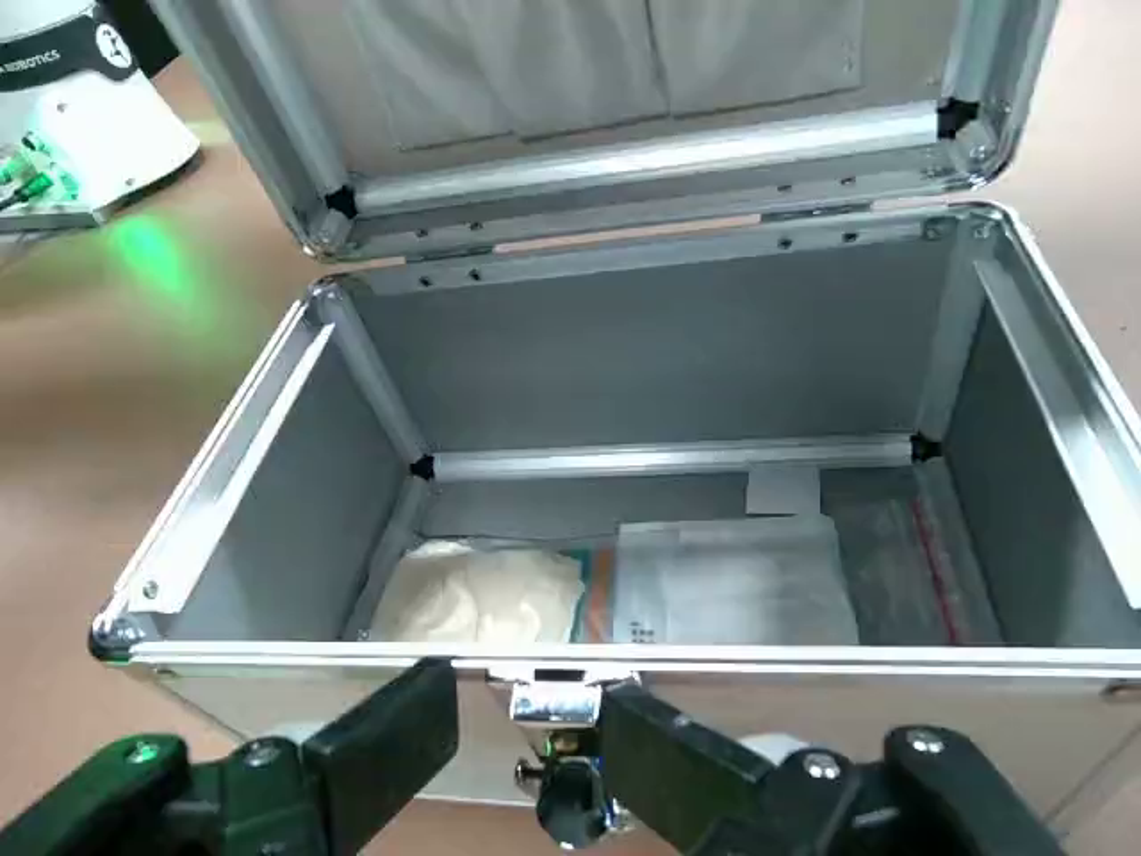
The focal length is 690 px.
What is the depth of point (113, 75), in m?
0.631
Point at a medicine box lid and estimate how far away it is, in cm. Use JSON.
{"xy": [418, 129], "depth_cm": 25.6}
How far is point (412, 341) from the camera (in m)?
0.286
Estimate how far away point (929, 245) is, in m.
0.230
